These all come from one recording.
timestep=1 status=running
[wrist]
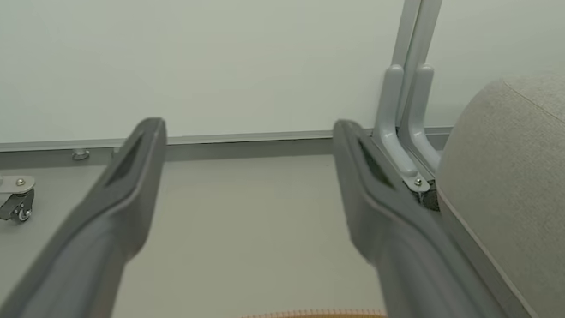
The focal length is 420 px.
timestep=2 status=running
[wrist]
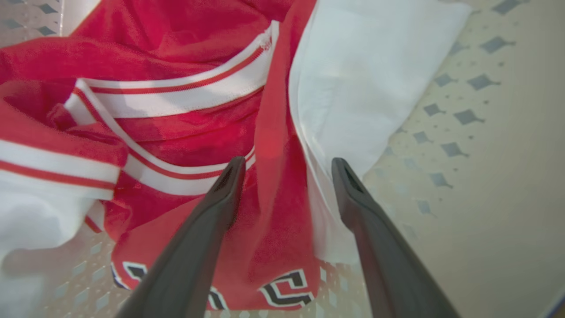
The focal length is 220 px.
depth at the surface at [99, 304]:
11.6 cm
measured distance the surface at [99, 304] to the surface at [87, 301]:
0.6 cm
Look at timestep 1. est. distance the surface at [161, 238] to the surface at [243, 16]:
43.2 cm
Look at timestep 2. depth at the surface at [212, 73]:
14.2 cm
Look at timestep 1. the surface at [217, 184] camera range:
88.5 cm
